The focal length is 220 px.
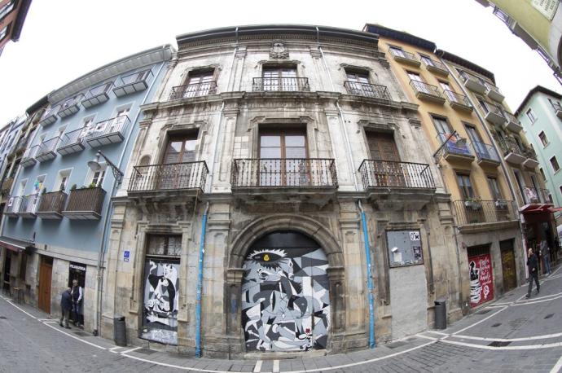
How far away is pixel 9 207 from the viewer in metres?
13.5

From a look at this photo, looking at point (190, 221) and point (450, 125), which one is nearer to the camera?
point (190, 221)

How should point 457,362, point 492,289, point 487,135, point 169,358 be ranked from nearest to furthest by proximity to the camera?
point 457,362 → point 169,358 → point 492,289 → point 487,135

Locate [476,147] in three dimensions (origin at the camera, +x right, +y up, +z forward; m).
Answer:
(9.91, 2.00, 10.97)

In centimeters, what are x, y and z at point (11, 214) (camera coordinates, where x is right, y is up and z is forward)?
(-1582, -165, 1274)

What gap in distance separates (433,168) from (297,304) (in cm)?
749

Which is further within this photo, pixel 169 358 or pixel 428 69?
pixel 428 69

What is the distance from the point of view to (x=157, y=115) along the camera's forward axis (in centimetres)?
929

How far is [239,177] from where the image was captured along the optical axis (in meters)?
7.30

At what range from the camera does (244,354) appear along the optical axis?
604 centimetres

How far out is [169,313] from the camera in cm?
683

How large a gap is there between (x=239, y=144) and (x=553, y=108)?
1237 inches

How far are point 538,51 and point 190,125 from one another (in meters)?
11.6

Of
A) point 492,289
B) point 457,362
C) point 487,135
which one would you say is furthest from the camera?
point 487,135

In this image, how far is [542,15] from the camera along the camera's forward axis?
5426mm

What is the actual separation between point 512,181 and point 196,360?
16791 millimetres

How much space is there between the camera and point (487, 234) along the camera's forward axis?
9.52 meters

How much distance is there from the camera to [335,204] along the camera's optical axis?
282 inches

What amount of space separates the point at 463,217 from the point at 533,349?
501 centimetres

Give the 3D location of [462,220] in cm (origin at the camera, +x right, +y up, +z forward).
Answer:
(711, -133, 850)

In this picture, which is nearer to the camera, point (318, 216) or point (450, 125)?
point (318, 216)

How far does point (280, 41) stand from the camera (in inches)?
423

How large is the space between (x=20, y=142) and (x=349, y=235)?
2500 centimetres
